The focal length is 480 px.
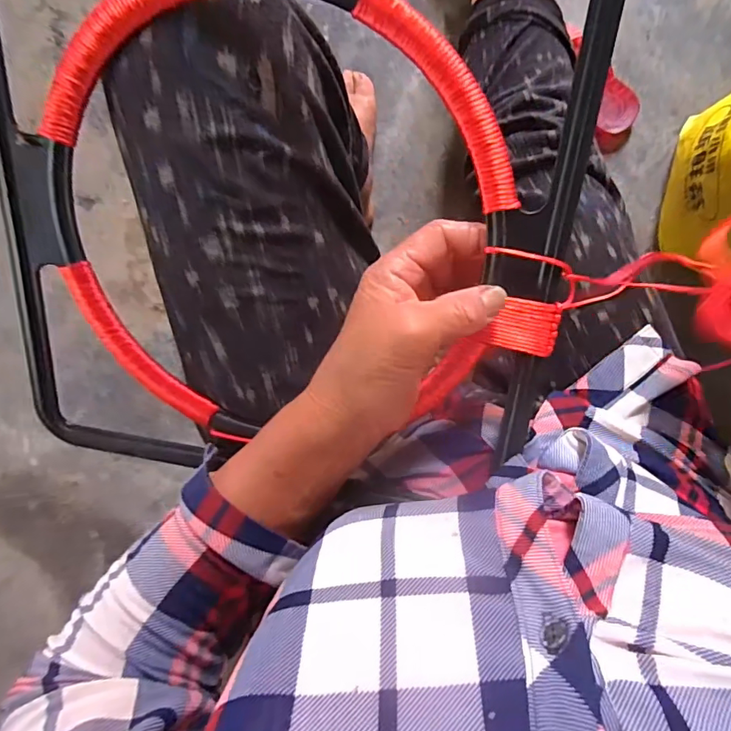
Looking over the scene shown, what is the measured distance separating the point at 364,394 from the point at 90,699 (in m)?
0.204

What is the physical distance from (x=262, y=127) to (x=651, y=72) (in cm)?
64.4

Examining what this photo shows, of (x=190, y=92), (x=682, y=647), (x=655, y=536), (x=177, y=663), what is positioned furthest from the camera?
(x=177, y=663)

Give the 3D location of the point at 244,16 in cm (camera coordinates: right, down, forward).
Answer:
(-6.0, -18.4, 25.9)

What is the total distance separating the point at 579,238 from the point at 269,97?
0.870 feet

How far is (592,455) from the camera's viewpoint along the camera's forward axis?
0.266 metres

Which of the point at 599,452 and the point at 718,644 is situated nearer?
the point at 718,644

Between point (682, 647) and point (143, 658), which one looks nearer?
point (682, 647)

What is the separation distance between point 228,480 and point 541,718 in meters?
0.189

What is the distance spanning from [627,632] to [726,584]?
5.9 cm

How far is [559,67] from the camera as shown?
0.484 meters

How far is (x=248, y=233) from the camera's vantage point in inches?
11.20

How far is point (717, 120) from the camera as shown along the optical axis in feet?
1.696

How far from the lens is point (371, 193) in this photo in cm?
70.8

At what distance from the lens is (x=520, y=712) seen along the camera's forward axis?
0.578ft

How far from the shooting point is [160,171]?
28.1cm

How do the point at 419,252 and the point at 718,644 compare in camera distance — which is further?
the point at 419,252

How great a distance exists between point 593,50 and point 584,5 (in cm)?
56.6

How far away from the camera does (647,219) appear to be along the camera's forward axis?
0.639m

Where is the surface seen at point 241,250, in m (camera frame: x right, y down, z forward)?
(-0.068, -0.067, 0.289)

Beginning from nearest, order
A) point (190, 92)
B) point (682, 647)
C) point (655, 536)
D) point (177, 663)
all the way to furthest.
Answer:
point (682, 647) < point (655, 536) < point (190, 92) < point (177, 663)

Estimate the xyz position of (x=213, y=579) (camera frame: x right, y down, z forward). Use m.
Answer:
(-0.079, 0.115, 0.281)

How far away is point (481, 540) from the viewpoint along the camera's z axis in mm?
235
